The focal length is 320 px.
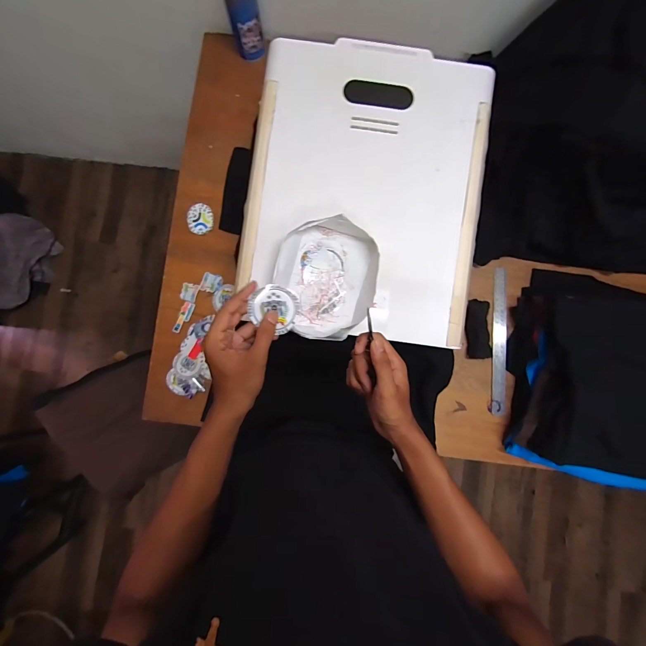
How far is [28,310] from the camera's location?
150.1 centimetres

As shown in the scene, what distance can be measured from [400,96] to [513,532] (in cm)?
178.4

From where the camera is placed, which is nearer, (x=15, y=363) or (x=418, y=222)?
(x=418, y=222)

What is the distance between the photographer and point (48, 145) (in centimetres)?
150.6

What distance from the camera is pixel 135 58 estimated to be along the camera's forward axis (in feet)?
4.828

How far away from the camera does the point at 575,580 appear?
1.469 m

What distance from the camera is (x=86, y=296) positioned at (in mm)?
1521

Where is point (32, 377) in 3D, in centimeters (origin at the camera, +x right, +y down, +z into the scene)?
(-135.6, 25.5, 149.5)

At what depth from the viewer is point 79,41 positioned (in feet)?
4.453

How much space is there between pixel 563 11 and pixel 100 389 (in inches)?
50.98

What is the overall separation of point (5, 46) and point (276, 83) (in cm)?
154.2

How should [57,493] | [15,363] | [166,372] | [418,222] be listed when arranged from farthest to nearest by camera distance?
[15,363]
[57,493]
[166,372]
[418,222]

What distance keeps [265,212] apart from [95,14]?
5.281 feet

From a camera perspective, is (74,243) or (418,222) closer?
(418,222)

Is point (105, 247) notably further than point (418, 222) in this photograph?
Yes

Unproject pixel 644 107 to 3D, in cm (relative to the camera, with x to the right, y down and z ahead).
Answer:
(45.7, -30.7, 45.6)

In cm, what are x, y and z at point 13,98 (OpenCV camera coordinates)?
(-135.8, -98.6, 140.8)

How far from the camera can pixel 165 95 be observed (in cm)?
155.7

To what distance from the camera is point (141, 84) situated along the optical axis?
1.508 meters

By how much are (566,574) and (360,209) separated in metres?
1.934

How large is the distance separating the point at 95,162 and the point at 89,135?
0.114 m

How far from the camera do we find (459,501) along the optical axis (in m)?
0.390

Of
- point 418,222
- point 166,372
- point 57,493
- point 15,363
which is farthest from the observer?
point 15,363
